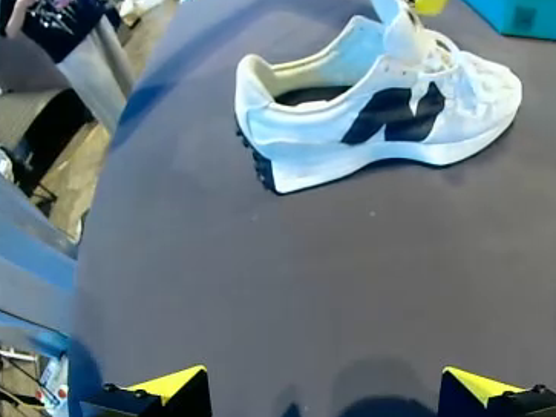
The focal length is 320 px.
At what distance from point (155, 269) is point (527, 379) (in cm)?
35.3

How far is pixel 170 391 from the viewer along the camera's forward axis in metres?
0.079

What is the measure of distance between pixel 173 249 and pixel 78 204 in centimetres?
180.6

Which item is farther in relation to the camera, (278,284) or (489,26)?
(489,26)

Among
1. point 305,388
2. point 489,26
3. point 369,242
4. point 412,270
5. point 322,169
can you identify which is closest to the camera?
point 305,388

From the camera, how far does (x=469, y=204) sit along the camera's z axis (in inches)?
9.85

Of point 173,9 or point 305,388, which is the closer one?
point 305,388

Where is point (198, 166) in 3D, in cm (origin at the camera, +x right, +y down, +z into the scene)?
(-9.3, -5.0, 36.8)

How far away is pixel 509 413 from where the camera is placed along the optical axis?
0.051 m

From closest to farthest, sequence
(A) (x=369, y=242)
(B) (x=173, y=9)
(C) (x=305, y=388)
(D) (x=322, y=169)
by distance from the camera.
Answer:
(C) (x=305, y=388) → (A) (x=369, y=242) → (D) (x=322, y=169) → (B) (x=173, y=9)

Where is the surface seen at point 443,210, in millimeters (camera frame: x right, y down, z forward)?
(143, -1, 255)

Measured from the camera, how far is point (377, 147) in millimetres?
276

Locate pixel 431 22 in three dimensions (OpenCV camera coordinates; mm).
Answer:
(231, -317, 422)

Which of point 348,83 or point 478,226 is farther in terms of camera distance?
point 348,83

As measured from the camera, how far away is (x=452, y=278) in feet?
0.731

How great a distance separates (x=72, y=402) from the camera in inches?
10.30

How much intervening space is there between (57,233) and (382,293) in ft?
2.514

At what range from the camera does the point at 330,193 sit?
29.5cm

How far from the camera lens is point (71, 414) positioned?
255mm

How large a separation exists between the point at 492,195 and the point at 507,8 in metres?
0.352

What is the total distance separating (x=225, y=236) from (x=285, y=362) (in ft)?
0.429

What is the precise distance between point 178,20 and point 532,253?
0.860m

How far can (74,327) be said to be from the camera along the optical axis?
0.310m
